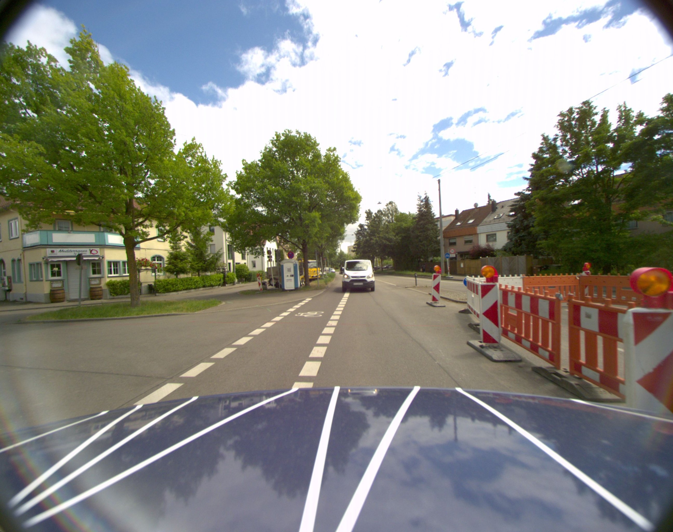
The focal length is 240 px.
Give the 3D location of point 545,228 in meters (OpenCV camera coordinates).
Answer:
(14.21, -2.72, 16.18)

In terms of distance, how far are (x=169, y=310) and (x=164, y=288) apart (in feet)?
39.2

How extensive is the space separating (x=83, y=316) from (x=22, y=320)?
4.01 meters

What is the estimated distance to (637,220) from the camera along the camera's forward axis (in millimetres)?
15719

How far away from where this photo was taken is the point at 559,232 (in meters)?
18.5

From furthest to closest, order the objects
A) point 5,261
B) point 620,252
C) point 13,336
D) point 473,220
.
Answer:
point 473,220 → point 5,261 → point 620,252 → point 13,336

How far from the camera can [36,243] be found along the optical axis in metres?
16.3

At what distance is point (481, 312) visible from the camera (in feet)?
13.1

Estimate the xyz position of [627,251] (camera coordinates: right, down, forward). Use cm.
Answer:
(1671, -97, 1363)

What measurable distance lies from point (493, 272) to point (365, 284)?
15545mm

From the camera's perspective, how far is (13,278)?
18.5 metres

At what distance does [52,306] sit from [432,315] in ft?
76.7

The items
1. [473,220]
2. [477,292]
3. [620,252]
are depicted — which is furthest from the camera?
[473,220]

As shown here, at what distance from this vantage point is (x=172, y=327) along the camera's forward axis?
7504 mm

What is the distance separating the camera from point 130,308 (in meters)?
11.4

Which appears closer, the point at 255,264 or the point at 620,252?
the point at 620,252

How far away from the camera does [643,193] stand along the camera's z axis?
38.0 ft

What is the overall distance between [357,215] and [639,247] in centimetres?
1637

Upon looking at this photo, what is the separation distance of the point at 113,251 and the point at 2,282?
35.5 ft

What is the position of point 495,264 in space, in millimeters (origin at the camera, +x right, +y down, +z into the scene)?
(14967, -416, 22378)

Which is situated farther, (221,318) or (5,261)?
(5,261)

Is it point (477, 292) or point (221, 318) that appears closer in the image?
point (477, 292)

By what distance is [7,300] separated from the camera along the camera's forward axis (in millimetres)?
18837
